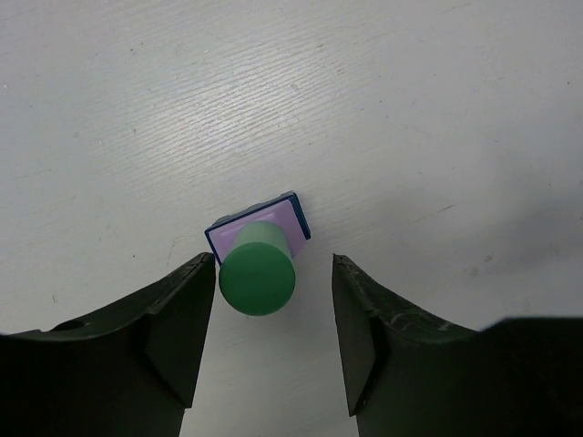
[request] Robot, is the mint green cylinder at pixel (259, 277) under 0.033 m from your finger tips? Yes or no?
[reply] Yes
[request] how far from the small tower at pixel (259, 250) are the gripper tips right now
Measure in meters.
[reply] About 0.016 m
